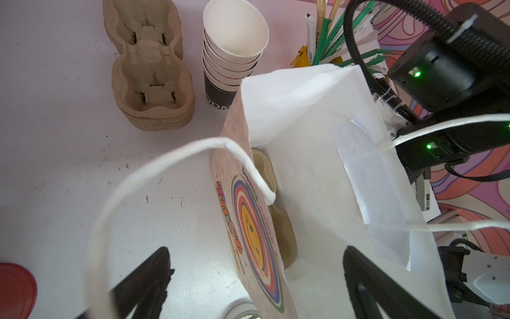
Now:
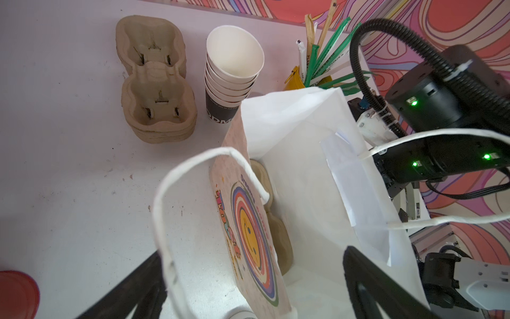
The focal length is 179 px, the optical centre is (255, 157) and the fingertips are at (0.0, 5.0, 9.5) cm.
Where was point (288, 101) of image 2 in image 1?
[298, 82]
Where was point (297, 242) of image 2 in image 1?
[302, 236]
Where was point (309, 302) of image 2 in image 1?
[314, 300]
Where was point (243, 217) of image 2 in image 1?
[245, 214]
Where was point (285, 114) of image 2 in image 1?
[292, 98]
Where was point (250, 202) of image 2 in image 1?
[252, 199]
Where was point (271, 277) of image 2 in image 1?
[275, 283]
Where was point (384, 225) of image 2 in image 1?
[404, 224]
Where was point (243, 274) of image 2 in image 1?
[245, 269]
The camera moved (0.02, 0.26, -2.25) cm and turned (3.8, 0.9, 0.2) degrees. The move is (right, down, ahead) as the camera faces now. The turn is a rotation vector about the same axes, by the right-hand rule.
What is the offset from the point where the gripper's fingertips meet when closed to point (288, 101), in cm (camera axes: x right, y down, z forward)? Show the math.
Match in image 1: (298, 82)
Lens distortion: small
Corrected for the turn = (298, 82) rotated by (-3.8, -0.9, -0.2) degrees = (294, 96)
Disparity in x = 294 − 288 = 6 px, too small to triangulate
Estimated depth ≈ 17.2 cm
Right of the camera ≈ 3.2 cm
Down from the camera ≈ -5.0 cm
From the fingertips = (right, down, depth) − fingertips = (3.2, -5.0, 17.2) − (0.0, 5.0, 9.5) = (3.2, -10.0, 7.7) cm
Between the fingers? no
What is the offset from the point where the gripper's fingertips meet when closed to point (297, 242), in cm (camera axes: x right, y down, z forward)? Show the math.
Match in image 1: (302, 236)
Lens distortion: small
Corrected for the turn = (302, 236) rotated by (-3.8, -0.9, -0.2) degrees = (301, 250)
Disparity in y = 250 − 242 = 8 px, too small to triangulate
Estimated depth ≈ 32.3 cm
Right of the camera ≈ 7.6 cm
Down from the camera ≈ 14.5 cm
From the fingertips = (right, down, depth) − fingertips = (7.6, 14.5, 32.3) − (0.0, 5.0, 9.5) = (7.6, 9.5, 22.8) cm
Between the fingers? no
